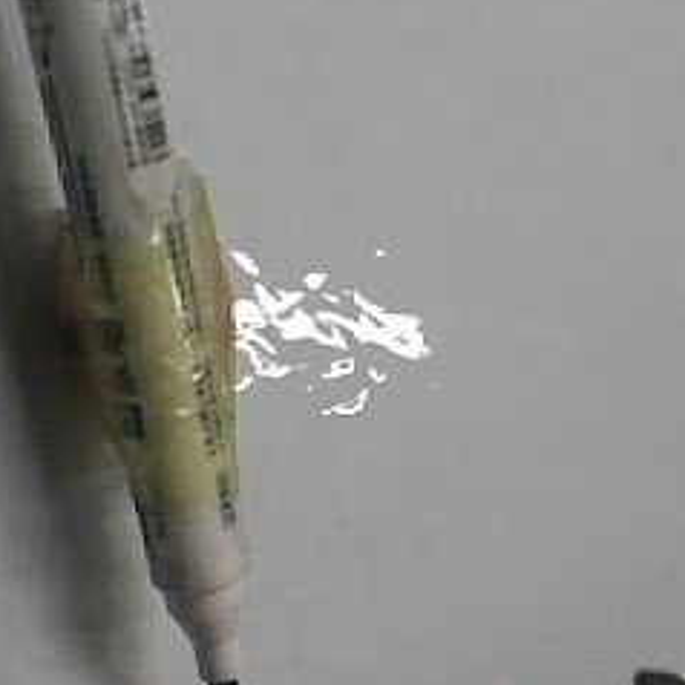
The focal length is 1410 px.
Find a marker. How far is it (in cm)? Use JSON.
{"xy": [156, 292], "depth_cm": 19.3}
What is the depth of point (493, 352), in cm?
27.5
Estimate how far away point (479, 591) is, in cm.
28.4
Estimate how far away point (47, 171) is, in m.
0.209
